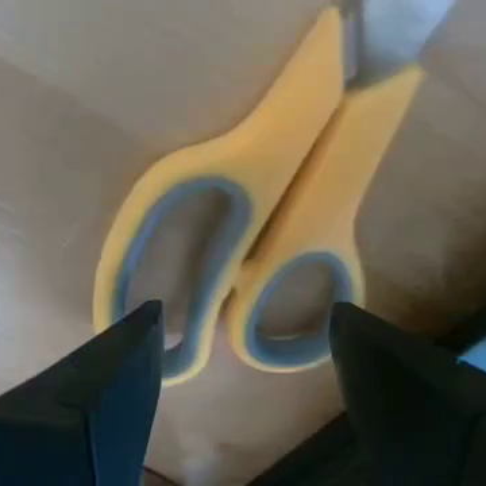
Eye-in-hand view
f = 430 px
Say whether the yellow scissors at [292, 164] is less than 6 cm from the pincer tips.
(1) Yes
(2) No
(1)

